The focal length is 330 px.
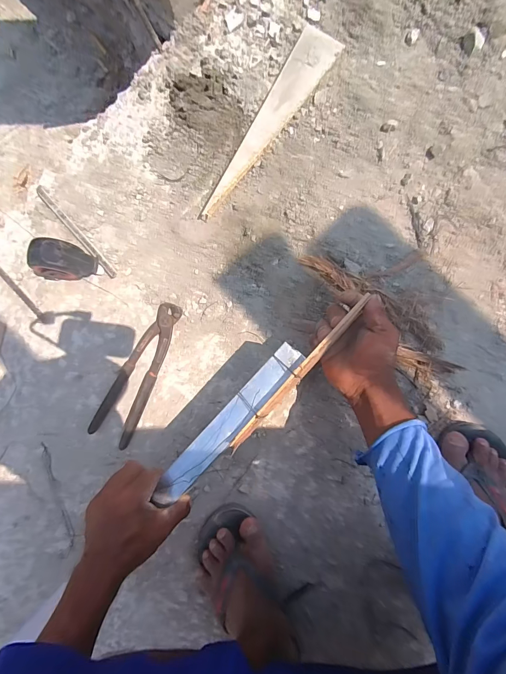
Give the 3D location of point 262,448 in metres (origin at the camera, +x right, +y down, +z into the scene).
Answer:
(0.013, 0.165, 0.488)

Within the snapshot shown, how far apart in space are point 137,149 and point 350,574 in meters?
0.703

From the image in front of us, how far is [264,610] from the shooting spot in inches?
16.91

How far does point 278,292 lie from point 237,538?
1.160 ft

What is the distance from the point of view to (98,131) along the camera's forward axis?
51.5cm

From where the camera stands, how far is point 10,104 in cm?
75.1

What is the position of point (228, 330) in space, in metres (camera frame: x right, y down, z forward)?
(-0.037, -0.009, 0.490)

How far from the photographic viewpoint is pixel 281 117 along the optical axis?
0.485m

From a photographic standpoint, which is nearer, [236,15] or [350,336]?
[350,336]

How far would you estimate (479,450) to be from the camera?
445 mm

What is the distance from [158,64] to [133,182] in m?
0.186

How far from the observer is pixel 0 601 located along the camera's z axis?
0.516m

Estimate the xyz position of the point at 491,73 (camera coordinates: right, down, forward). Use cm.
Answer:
(35.3, -39.0, 48.9)

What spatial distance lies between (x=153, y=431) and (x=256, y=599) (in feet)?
0.862

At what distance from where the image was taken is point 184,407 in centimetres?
49.5

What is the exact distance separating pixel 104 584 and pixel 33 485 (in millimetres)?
261

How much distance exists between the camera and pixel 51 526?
50.7 cm

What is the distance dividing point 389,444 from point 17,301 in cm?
55.6

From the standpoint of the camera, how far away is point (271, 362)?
39.2cm

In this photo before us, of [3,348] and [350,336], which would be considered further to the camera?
[3,348]
